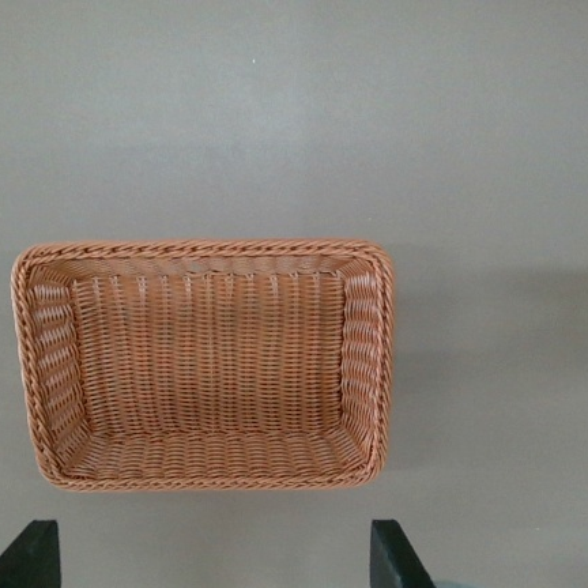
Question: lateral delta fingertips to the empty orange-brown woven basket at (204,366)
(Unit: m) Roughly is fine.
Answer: For the empty orange-brown woven basket at (204,366): 0.04 m to the left.

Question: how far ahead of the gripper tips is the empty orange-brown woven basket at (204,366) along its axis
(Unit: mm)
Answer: Approx. 385 mm.

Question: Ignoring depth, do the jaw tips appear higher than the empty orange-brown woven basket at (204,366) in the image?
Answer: No.

